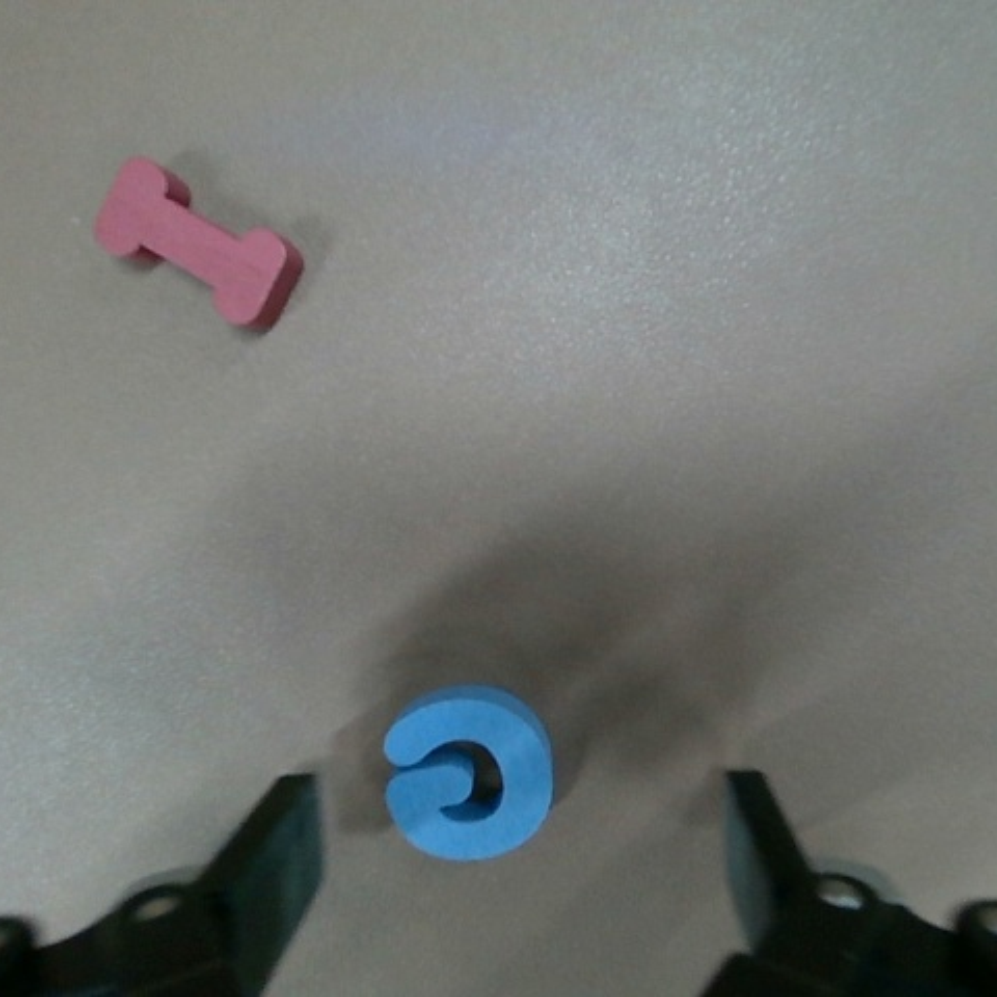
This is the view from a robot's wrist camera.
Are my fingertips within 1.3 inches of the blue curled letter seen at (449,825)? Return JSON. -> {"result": true}
